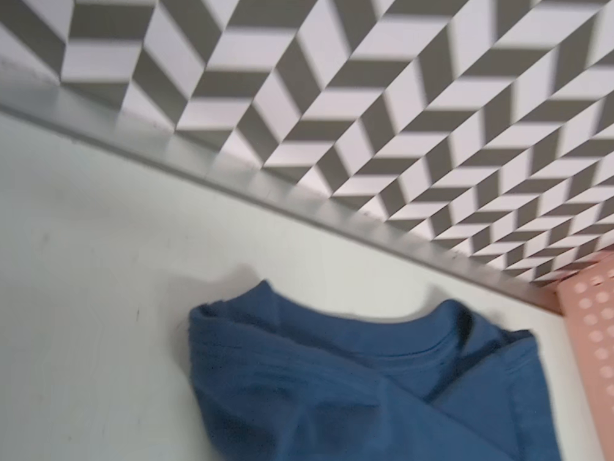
camera-to-point at [449, 187] distance: 28.1 centimetres.
the point at [449, 187] distance from the point at [185, 436]: 21.7 centimetres.
the point at [432, 130] compared to the point at [73, 286], nearer: The point at [73, 286].
est. distance the point at [73, 286] to the point at [432, 130]: 19.4 centimetres.
est. distance the point at [275, 201] to the point at [0, 268]: 13.8 centimetres.
depth of the point at [0, 268]: 14.6 centimetres.
the point at [275, 201] depth: 24.6 centimetres.
the point at [283, 72] camera range: 19.9 centimetres.
